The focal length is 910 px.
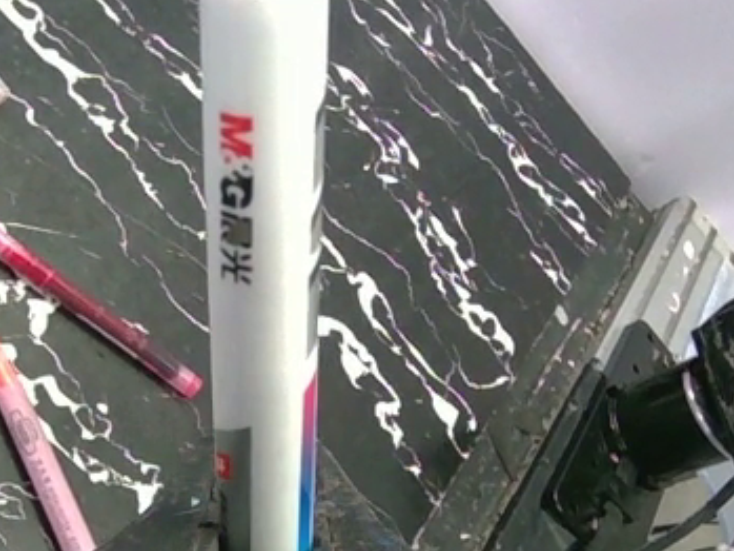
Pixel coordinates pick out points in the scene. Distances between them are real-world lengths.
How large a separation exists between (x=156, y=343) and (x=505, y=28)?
464 millimetres

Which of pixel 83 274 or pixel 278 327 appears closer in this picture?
pixel 278 327

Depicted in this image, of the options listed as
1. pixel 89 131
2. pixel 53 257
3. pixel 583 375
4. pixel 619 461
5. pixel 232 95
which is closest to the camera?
pixel 232 95

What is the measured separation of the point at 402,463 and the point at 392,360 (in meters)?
0.056

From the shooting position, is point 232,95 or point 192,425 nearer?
point 232,95

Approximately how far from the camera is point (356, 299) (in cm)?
47.8

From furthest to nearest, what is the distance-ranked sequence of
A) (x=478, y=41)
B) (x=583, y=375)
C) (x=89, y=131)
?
1. (x=478, y=41)
2. (x=583, y=375)
3. (x=89, y=131)

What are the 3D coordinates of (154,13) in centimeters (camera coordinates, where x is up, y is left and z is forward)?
(13.6, 11.2, 47.8)

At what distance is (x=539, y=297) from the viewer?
1.937ft

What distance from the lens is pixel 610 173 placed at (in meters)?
0.738

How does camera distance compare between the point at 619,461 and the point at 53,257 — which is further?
the point at 619,461

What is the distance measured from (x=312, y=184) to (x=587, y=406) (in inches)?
20.33

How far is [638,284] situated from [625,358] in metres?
0.089

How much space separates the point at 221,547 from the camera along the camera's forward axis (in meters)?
0.100

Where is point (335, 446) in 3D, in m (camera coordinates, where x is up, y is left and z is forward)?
(-0.080, 0.015, 0.420)

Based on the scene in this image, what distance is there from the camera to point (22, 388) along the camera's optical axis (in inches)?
12.68

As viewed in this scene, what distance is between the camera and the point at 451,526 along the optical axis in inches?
17.73

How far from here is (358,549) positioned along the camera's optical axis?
0.313 ft

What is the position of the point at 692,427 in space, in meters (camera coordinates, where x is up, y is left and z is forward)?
(-0.087, -0.182, 0.524)

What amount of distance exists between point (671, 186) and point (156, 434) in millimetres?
556

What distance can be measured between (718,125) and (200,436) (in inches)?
21.27

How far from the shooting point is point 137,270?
1.289 ft

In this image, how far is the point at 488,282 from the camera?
56.3 centimetres
